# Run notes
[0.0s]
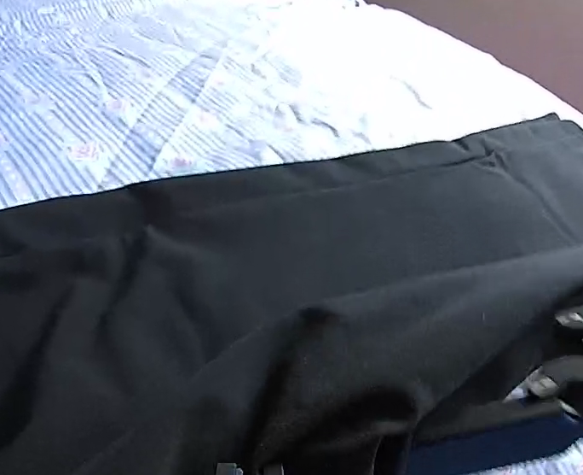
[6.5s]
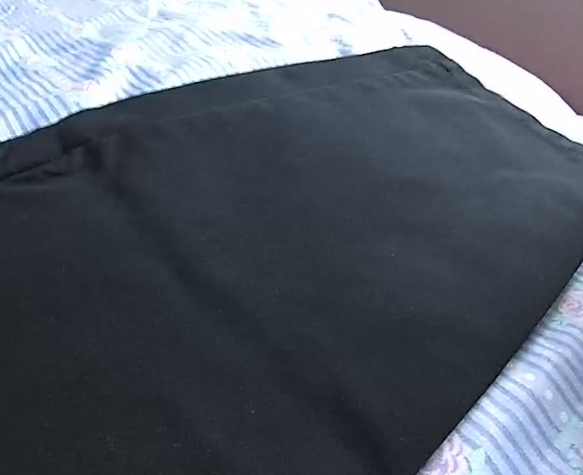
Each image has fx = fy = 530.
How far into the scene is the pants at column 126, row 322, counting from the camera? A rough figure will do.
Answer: around 146mm
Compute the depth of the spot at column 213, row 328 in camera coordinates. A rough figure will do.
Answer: around 149mm
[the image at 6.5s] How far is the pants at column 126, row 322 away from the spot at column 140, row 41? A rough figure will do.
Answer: around 273mm
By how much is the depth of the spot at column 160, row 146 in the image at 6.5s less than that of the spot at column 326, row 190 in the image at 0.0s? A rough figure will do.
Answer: 113mm
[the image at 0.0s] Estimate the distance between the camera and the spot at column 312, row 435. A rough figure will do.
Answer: around 123mm
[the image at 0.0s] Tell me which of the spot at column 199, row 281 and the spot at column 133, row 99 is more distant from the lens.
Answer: the spot at column 133, row 99
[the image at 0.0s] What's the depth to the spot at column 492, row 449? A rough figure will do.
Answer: around 119mm
